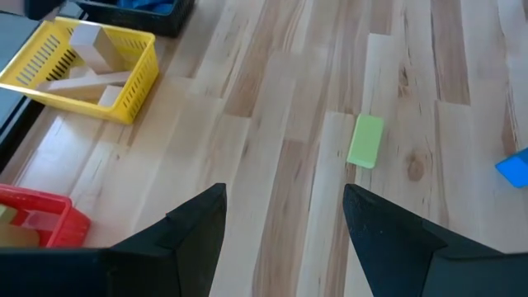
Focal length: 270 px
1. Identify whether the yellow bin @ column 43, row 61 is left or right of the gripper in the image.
left
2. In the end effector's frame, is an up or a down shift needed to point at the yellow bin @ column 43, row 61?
up
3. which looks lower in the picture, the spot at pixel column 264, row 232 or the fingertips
the spot at pixel column 264, row 232
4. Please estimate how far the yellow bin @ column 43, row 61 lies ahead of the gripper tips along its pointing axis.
25.9 centimeters
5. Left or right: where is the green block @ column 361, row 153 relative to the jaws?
right
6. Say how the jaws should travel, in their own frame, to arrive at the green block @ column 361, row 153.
9.6 centimeters right, then 4.9 centimeters down, then 18.3 centimeters forward
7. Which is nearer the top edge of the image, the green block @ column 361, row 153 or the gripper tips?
the green block @ column 361, row 153
